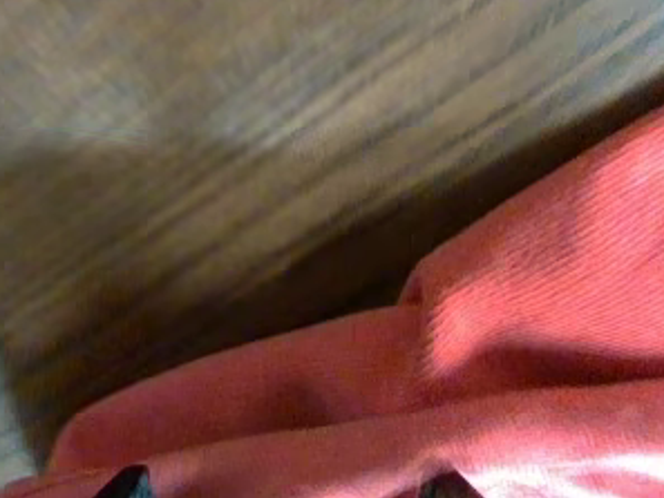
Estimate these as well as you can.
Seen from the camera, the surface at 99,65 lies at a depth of 8.5 centimetres.
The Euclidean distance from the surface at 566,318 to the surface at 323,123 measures 3.9 centimetres.
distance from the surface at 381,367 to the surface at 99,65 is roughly 5.3 centimetres
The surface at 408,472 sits 9.3 centimetres from the camera.
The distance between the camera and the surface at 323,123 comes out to 9.0 centimetres.
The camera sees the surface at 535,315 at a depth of 9.3 centimetres.
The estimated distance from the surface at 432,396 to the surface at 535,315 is 1.7 centimetres.
